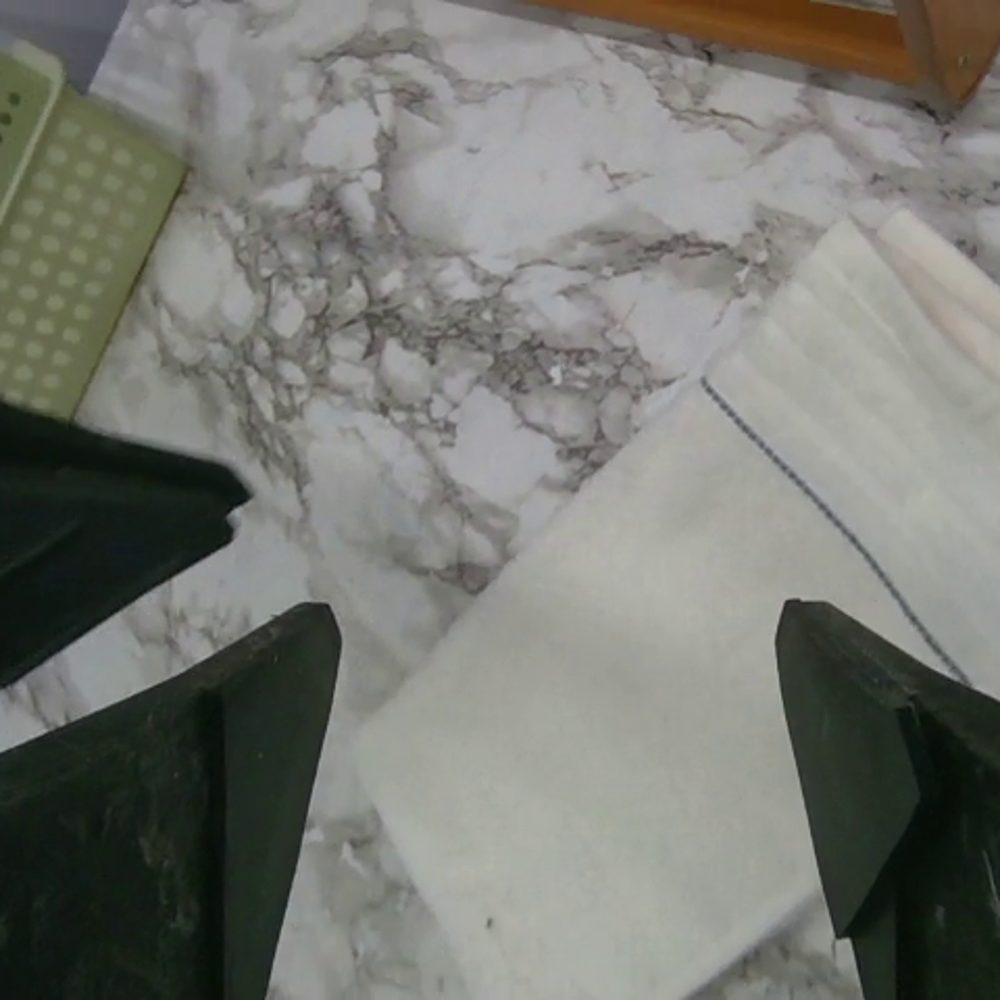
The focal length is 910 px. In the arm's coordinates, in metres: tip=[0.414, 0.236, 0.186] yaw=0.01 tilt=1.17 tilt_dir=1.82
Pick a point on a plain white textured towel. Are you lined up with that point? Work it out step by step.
Plain white textured towel: pixel (903, 469)
Going straight down, the gripper lands at: (838, 663)
Gap right in the image ≈ 0.028 m
Gap up in the image ≈ 0.061 m
Image right, in the arm's axes = (cos(yaw), sin(yaw)) = (cos(0.01), sin(0.01)) = (1.000, 0.010)
Image up, in the arm's axes = (-sin(yaw), cos(yaw)) = (-0.010, 1.000)
Move = gap right · image right + gap up · image up = 0.028 · (1.000, 0.010) + 0.061 · (-0.010, 1.000) = (0.027, 0.061) m
Goal = tip + move = (0.414, 0.236) + (0.027, 0.061) = (0.441, 0.297) m
Distance to move = √(0.027² + 0.061²) = 0.067 m
Lined up (within 0.02 m)? 0.067 ≥ 0.02, so no
